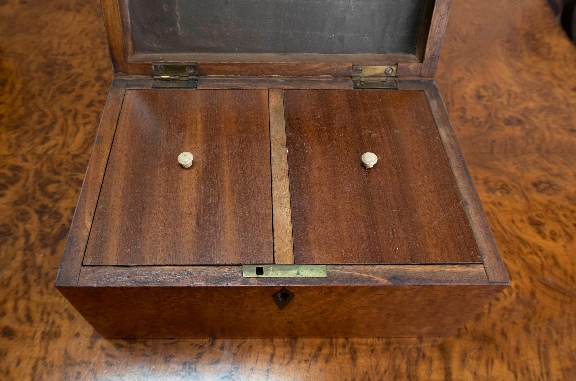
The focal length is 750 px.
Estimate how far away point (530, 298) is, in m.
0.542
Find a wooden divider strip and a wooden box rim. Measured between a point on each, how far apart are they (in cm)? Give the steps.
Wooden divider strip: at (280, 180), depth: about 47.7 cm
Wooden box rim: at (233, 271), depth: about 44.3 cm
Difference across the image: about 6.1 cm
Depth difference = 47.7 - 44.3 = 3.4 cm
Straight-line distance = sqrt(difference across the image^2 + depth difference^2) = sqrt(6.1^2 + 3.4^2) = 7.0 cm
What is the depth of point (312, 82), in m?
0.534
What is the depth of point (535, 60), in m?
0.687
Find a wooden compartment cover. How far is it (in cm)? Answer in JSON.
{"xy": [376, 193], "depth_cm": 47.5}
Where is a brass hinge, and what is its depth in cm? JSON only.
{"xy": [374, 76], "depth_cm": 53.7}
